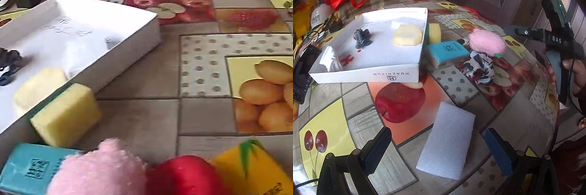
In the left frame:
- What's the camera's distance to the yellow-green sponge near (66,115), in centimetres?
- 23.5 cm.
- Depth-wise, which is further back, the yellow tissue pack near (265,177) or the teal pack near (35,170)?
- The teal pack.
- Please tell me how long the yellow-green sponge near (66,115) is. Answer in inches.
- 2.4 in.
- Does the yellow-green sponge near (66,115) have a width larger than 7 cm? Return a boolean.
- False
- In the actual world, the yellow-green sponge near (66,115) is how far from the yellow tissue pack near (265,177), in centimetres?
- 16.8 cm.
